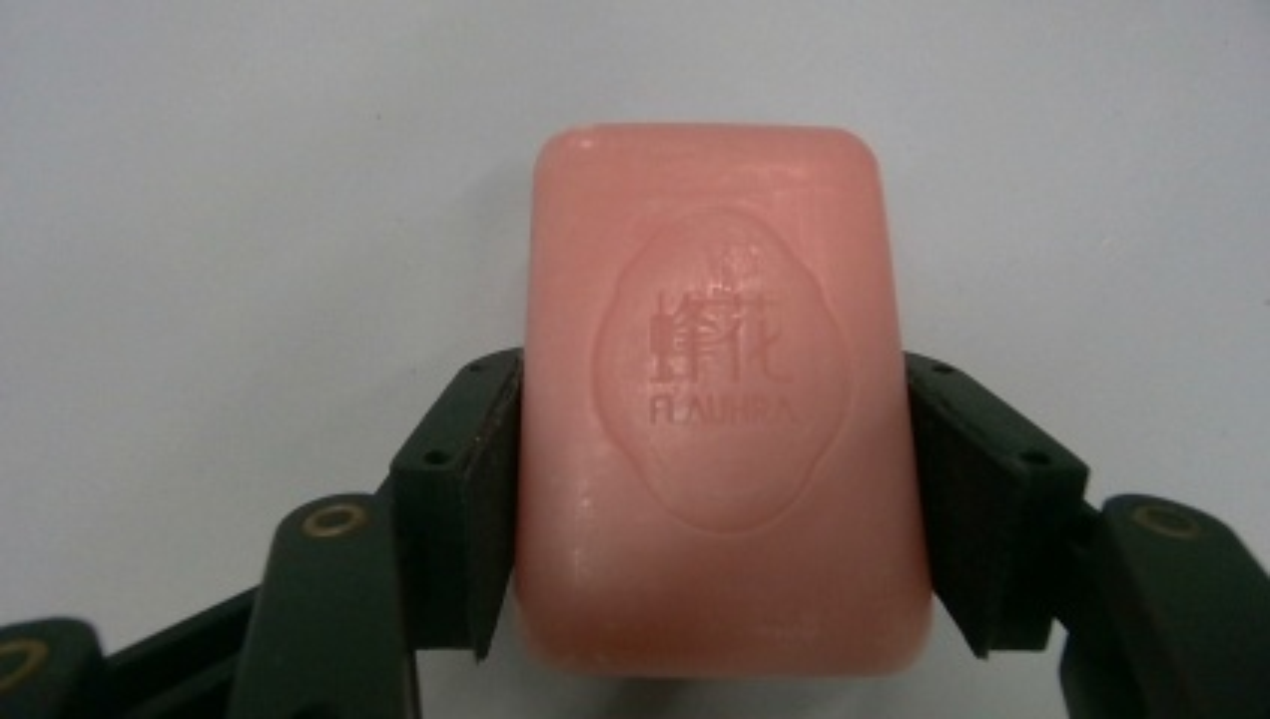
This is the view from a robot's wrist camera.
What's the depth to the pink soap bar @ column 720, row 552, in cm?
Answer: About 7.0 cm.
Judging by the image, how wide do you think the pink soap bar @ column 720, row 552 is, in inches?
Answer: Close to 1.8 in.
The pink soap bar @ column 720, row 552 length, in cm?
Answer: around 6.5 cm
